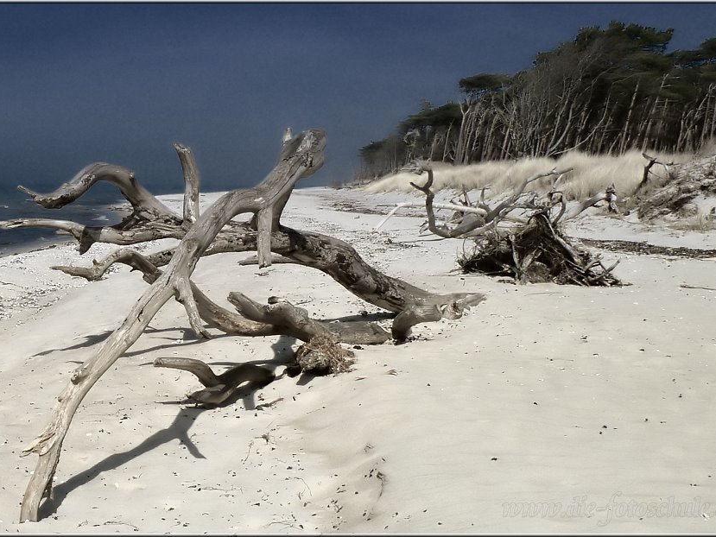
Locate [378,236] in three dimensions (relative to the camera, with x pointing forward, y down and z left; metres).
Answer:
(14.84, -0.76, -0.49)

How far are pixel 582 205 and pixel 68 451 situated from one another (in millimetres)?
7754

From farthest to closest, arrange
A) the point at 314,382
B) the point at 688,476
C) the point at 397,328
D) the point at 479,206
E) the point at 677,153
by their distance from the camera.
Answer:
the point at 677,153
the point at 479,206
the point at 397,328
the point at 314,382
the point at 688,476

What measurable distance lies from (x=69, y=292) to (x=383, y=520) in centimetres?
957

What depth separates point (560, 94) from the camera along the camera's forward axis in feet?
118

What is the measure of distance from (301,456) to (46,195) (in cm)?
287

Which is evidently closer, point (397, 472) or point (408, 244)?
point (397, 472)

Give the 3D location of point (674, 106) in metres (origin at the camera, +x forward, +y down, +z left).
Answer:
(33.68, -8.70, -17.04)

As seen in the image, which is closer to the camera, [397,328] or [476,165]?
[397,328]

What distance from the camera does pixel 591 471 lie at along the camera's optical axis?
294 centimetres

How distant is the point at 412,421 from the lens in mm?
3879

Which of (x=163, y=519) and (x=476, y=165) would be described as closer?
(x=163, y=519)

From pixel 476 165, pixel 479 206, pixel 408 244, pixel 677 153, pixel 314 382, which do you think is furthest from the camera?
pixel 476 165

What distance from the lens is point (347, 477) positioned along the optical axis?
3481 mm

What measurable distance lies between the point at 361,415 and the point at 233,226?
251 centimetres

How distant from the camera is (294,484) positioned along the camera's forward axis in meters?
3.51

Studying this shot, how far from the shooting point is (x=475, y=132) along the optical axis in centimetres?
4550

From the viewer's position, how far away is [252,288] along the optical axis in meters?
8.62

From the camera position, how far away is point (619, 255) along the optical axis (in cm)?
1058

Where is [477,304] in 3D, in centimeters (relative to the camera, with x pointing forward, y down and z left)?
(721, 41, -137)

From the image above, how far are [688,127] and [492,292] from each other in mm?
28748

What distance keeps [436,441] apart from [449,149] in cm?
4874

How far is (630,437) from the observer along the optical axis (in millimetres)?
3440
